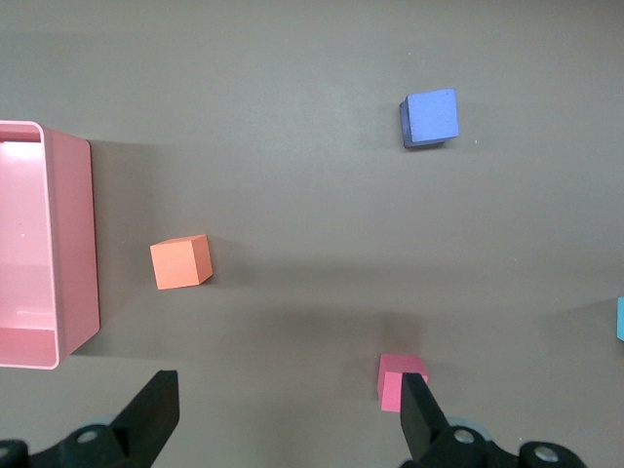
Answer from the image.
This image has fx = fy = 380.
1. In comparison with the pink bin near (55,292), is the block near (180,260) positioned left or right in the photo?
Right.
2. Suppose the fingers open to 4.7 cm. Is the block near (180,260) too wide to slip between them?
Yes.
